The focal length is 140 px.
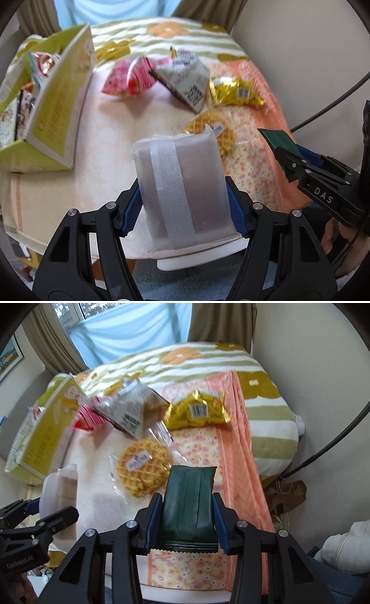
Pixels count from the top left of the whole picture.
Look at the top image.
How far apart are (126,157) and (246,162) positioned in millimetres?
217

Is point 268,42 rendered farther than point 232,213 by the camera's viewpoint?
Yes

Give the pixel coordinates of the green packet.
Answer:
(277, 138)

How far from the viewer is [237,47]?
786 millimetres

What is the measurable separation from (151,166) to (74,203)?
0.651 ft

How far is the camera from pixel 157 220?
9.3 centimetres

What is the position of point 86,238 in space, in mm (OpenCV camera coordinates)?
(-61, 59, 56)

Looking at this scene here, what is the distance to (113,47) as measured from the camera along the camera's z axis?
0.606m

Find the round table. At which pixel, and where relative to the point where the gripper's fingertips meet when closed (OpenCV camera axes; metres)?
(203, 261), offset (0.030, 0.156, 0.036)

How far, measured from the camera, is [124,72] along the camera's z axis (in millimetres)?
201

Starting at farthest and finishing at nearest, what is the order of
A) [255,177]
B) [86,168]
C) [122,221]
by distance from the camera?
[255,177] > [86,168] > [122,221]

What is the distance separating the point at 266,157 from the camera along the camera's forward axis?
265 mm

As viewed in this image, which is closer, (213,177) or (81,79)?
(213,177)

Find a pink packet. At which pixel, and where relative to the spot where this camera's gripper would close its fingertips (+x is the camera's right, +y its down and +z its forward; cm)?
[127,78], offset (-8.9, -13.3, 6.2)

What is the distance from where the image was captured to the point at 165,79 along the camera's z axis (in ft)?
0.745

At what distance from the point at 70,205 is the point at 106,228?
0.203 meters

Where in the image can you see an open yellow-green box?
(57, 111)

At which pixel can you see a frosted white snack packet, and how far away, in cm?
(182,189), 9.6 cm

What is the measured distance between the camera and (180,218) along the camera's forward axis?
0.303 feet

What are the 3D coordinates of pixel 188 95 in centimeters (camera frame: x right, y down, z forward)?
(0.7, -8.4, 24.9)

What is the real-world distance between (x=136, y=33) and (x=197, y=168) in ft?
3.259

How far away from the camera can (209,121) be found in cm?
24.9
